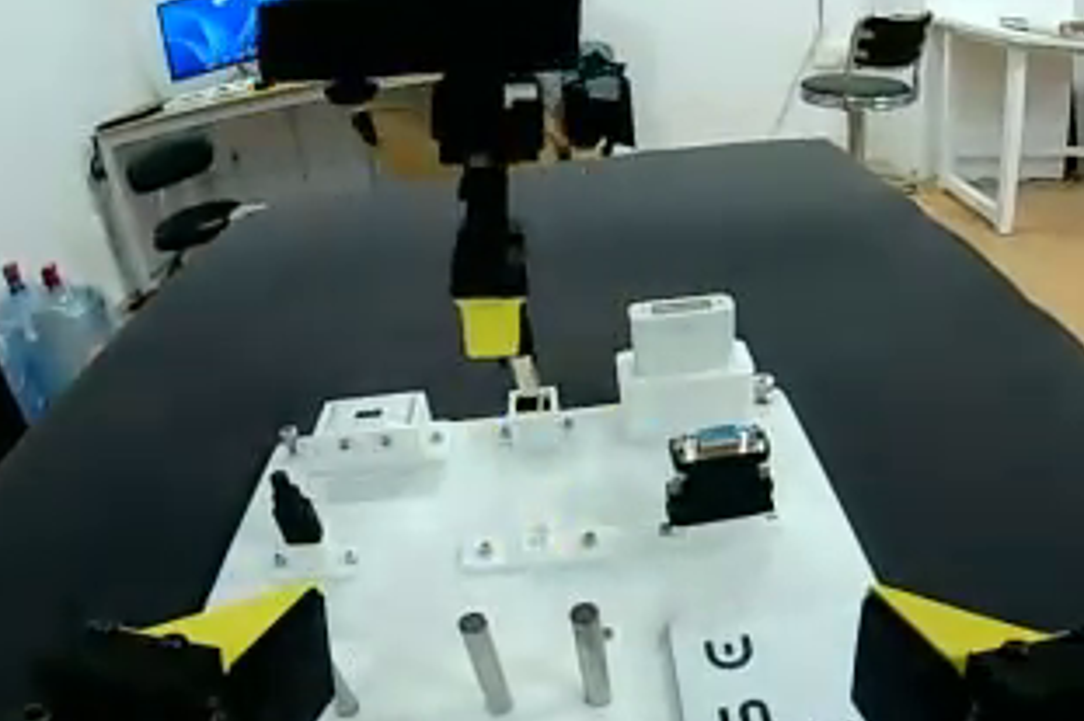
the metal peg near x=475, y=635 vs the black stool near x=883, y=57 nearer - The metal peg.
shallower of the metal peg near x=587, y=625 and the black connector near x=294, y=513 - The metal peg.
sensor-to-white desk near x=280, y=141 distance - 280.2 cm.
